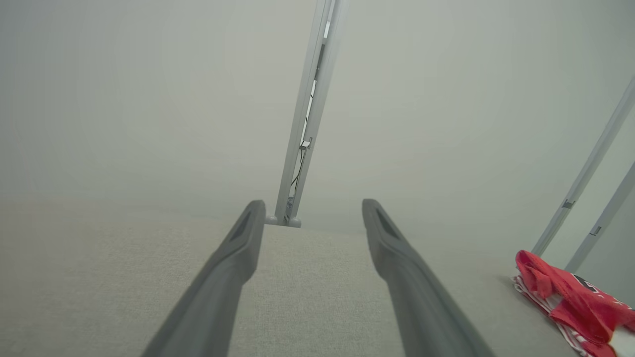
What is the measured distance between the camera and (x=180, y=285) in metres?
0.272

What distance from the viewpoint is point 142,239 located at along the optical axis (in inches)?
13.27

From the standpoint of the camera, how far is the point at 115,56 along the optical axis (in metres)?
0.533

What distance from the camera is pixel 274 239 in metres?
0.408

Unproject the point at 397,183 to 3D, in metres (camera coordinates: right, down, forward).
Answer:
(0.257, 0.033, 0.769)

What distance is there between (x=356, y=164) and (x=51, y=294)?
65.0 cm

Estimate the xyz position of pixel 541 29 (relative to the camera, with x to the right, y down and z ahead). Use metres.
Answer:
(0.644, -0.410, 0.655)

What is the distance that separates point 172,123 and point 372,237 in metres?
0.657

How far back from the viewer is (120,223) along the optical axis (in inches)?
14.26

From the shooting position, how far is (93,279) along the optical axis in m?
0.253

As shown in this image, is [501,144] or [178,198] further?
[501,144]

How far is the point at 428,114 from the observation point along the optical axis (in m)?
0.706

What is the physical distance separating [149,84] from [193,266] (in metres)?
0.480

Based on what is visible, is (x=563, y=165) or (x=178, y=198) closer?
(x=178, y=198)

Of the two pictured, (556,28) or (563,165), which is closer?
(556,28)

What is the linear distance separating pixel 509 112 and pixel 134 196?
1115 mm

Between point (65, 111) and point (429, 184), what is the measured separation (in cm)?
100.4

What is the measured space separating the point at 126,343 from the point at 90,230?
210 mm

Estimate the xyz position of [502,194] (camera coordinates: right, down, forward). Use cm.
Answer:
(63.4, 7.3, 81.2)

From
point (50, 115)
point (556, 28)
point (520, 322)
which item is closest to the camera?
point (520, 322)

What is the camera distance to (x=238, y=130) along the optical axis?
2.093 ft

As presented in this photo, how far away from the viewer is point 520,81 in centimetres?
70.0

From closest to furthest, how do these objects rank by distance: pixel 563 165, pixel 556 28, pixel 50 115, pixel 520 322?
1. pixel 520 322
2. pixel 50 115
3. pixel 556 28
4. pixel 563 165
